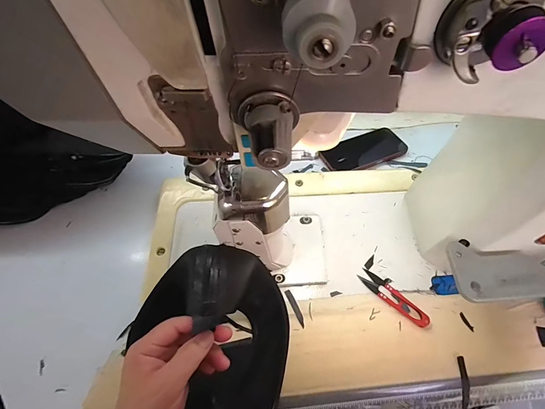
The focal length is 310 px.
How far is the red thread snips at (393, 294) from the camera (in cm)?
41.3
